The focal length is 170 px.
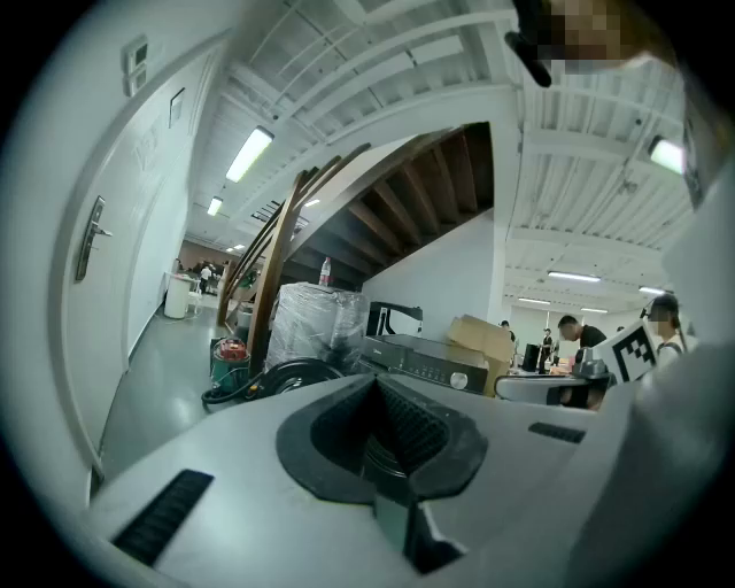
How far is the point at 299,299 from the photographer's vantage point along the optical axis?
1170mm

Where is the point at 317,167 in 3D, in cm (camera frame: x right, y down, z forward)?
(-58.2, -136.4, 161.0)

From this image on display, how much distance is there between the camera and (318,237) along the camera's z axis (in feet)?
5.44

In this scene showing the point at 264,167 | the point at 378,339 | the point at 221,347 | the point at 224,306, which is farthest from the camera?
the point at 224,306

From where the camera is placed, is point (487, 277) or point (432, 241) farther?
point (432, 241)

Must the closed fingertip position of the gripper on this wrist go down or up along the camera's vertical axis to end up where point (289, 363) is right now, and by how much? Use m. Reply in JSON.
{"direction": "down", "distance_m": 0.282}

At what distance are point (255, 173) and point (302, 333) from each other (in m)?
2.53

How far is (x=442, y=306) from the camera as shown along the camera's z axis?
1.97 m

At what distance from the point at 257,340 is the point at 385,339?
134.3 centimetres

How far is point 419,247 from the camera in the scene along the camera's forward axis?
2.19 m

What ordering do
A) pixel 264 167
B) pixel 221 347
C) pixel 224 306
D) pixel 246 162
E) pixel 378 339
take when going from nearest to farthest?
1. pixel 378 339
2. pixel 221 347
3. pixel 246 162
4. pixel 264 167
5. pixel 224 306

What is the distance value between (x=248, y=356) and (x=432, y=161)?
7.368 ft

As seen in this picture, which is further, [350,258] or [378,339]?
[350,258]

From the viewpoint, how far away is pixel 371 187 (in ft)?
4.03

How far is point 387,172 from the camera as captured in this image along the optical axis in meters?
1.15

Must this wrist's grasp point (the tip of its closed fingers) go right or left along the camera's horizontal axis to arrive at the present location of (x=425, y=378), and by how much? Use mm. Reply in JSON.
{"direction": "right", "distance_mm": 212}

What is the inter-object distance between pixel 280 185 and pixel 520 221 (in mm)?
3512

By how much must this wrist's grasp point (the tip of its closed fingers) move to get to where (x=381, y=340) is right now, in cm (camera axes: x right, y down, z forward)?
(4.6, 18.8, 73.1)

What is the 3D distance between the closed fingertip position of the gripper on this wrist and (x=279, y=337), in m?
1.31

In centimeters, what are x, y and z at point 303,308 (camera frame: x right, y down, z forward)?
(-45.8, 11.2, 113.6)

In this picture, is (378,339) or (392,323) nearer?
(378,339)

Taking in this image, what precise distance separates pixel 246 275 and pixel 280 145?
1.72m

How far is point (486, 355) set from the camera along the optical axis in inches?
43.81

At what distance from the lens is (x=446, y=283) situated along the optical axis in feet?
6.52

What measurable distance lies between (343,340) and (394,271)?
1.43m

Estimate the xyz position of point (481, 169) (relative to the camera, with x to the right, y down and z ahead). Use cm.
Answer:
(110.8, -123.0, 134.7)

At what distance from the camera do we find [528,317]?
455.7 centimetres
